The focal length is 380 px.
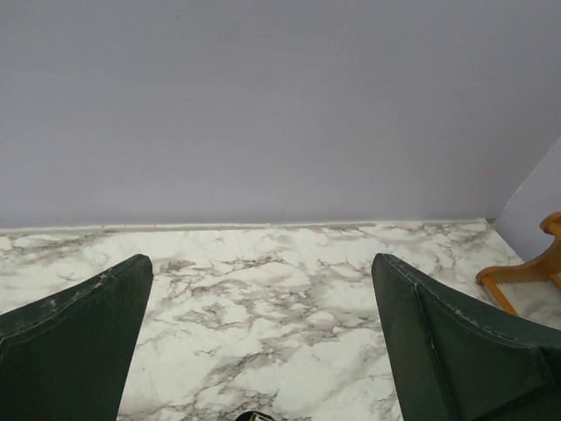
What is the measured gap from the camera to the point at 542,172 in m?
0.787

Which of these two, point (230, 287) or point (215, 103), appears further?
point (230, 287)

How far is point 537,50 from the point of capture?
0.585 metres

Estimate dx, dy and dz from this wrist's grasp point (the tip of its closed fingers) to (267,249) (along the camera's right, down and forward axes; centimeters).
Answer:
(-1.5, 4.5, 48.8)

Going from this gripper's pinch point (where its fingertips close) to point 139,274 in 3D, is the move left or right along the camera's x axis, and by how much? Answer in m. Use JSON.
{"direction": "left", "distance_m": 0.043}

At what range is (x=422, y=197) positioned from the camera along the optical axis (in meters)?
0.758

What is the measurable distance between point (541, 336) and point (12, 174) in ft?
1.954

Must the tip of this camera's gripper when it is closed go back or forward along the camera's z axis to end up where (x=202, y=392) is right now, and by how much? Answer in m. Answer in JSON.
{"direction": "forward", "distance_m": 0.288}

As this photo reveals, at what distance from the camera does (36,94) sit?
1.450ft

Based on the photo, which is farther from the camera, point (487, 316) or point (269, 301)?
point (269, 301)

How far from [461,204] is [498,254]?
0.125m

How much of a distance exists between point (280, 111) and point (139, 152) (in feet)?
0.669

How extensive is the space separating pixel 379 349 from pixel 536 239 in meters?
0.502

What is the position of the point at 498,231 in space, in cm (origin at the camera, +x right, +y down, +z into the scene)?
(50.7, 5.0, 87.5)

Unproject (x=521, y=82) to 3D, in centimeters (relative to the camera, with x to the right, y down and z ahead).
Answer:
(39.7, -21.2, 62.0)

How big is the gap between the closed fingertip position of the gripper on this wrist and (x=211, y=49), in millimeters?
384

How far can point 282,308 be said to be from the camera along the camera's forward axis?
21.81 inches

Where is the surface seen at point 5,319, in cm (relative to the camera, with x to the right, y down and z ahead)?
(-6.1, 2.4, 8.3)

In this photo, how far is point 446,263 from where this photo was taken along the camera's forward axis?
71.8cm

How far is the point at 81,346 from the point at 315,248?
58.4 centimetres

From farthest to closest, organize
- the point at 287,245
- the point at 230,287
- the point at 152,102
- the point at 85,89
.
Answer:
the point at 287,245, the point at 230,287, the point at 152,102, the point at 85,89

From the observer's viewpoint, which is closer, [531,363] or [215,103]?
[531,363]

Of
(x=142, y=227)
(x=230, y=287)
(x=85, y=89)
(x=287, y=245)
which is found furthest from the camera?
(x=287, y=245)

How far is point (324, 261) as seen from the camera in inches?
25.43

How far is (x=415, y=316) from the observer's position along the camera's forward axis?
0.345 feet

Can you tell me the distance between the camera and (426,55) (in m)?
0.539
